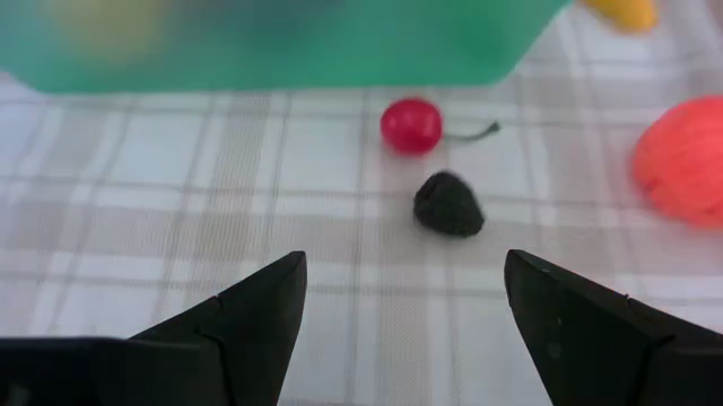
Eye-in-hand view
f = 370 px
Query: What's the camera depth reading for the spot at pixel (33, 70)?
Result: 15.8 cm
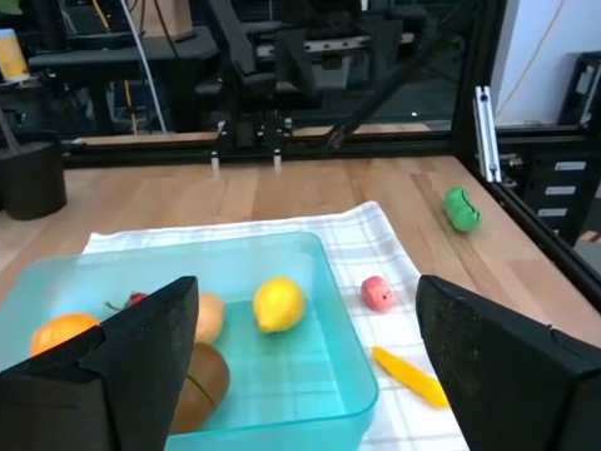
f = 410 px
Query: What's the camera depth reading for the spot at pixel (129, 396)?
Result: 7.2 cm
